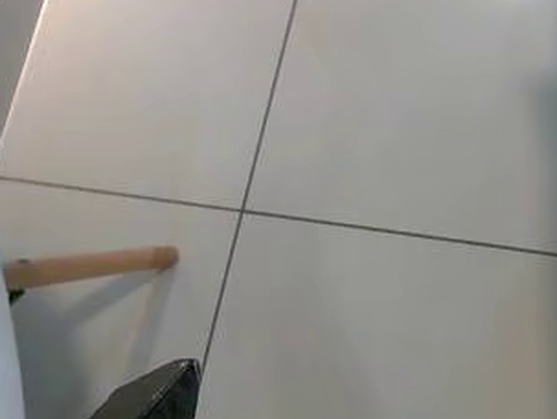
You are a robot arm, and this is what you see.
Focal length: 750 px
The scene depth at the spot at pixel (473,260) is 748 mm.
The scene depth at the spot at pixel (504,56) is 838 mm.
The scene depth at the spot at pixel (46,83) is 1047 mm.
The scene depth at the spot at pixel (201,219) is 877 mm.
The scene depth at the spot at pixel (278,317) is 793 mm.
The scene depth at the spot at pixel (190,344) is 821 mm.
The distance from the spot at pixel (317,15) to the spot at pixel (278,317) is 378 mm.
